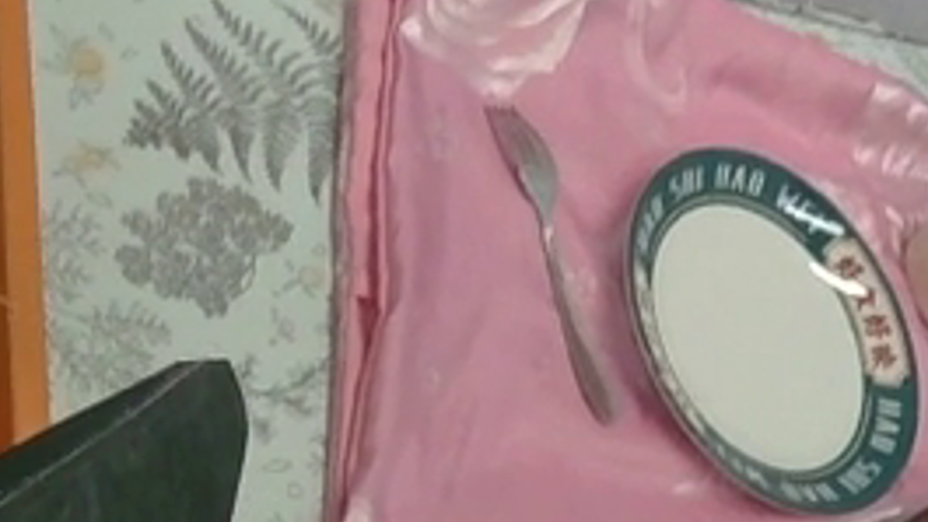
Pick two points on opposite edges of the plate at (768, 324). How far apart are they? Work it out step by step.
Actual size ~ 20.0 cm
Edge pixels: (683, 156), (860, 510)
Apparent size = sqrt((860 - 683)**2 + (510 - 156)**2) = 396 px
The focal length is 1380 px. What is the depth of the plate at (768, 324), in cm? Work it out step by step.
Distance from the camera = focal length * actual size / apparent size = 1380 * 20.0 / 396 = 69.7 cm
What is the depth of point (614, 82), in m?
0.722
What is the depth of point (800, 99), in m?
0.807
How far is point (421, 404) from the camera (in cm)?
55.4
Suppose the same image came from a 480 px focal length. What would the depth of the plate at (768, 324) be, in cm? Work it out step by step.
Distance from the camera = focal length * actual size / apparent size = 480 * 20.0 / 396 = 24.2 cm
